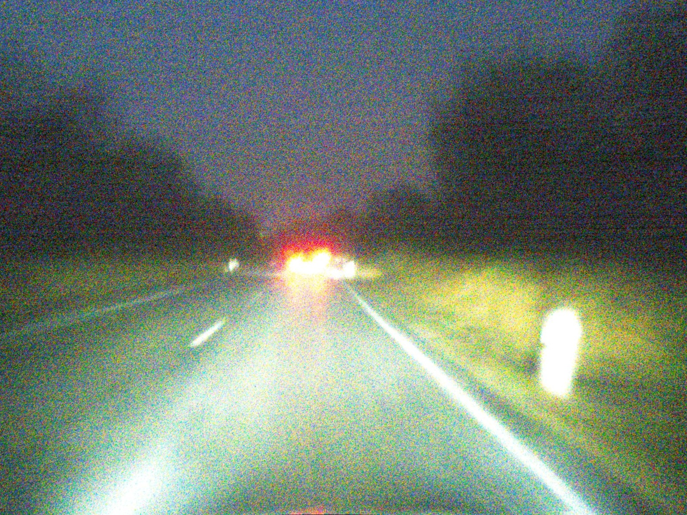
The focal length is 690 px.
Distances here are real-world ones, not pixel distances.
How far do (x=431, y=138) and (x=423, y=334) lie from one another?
1905 cm

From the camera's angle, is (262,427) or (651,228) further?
(651,228)

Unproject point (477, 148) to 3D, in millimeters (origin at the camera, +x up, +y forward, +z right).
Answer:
(4142, 27792, 5338)

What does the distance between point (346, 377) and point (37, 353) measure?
5035 mm

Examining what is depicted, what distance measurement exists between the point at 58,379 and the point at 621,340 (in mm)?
9021

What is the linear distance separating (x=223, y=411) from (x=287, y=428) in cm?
77

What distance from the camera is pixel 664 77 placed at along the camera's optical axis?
38.0 feet

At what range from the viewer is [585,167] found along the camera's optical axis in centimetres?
2132

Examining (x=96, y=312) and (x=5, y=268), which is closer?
(x=96, y=312)

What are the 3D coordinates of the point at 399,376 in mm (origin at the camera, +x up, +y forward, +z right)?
(-1455, 8904, 713)

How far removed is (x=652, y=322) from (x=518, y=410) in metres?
6.42

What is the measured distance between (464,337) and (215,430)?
8583mm

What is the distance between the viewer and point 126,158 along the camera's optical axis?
4565cm

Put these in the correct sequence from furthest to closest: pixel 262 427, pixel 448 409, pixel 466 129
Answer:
1. pixel 466 129
2. pixel 448 409
3. pixel 262 427

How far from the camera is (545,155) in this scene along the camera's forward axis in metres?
21.0

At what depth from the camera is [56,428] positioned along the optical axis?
613 centimetres

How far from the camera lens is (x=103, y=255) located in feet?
119

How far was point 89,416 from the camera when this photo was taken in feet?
21.5

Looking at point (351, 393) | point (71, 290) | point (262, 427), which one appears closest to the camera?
point (262, 427)

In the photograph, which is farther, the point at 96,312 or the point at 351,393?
the point at 96,312

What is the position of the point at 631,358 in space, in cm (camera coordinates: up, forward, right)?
(-155, 1134, 464)

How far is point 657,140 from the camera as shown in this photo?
13.4 metres

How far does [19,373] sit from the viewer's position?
8.85m
